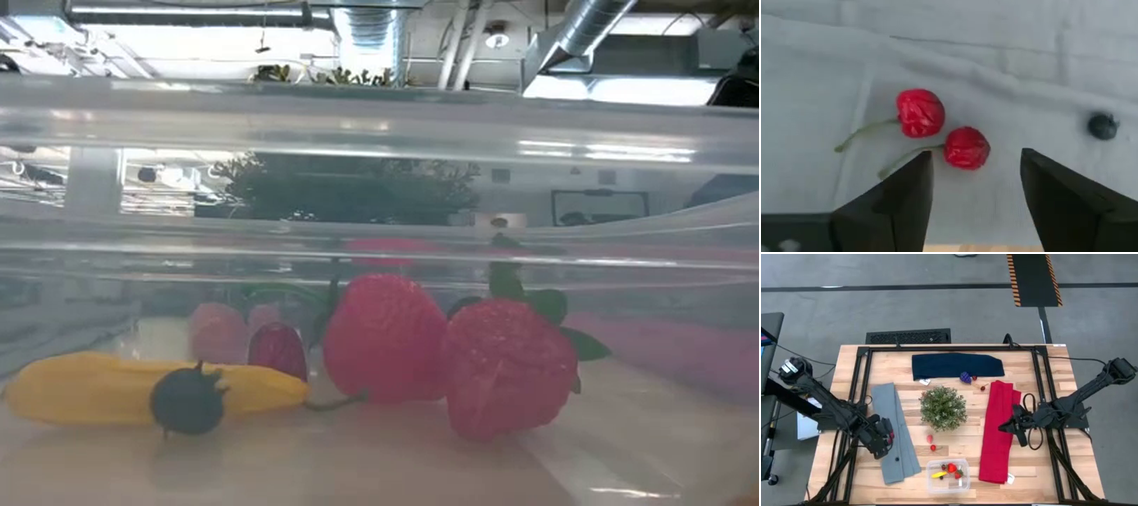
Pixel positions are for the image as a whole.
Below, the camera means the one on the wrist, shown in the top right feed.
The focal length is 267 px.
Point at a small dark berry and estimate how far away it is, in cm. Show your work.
Location: (1102, 126)
Endpoints: (1088, 120), (1117, 130)
Size in the image = sqrt((1117 - 1088)**2 + (130 - 120)**2) = 31 px
Physical size ~ 1.6 cm
Depth = focal length * physical size / size in the image = 267 * 1.6 / 31 = 13.8 cm
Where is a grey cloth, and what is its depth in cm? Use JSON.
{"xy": [785, 88], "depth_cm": 12.1}
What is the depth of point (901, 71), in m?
0.13
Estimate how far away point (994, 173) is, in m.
0.14
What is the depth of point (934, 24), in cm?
13.4
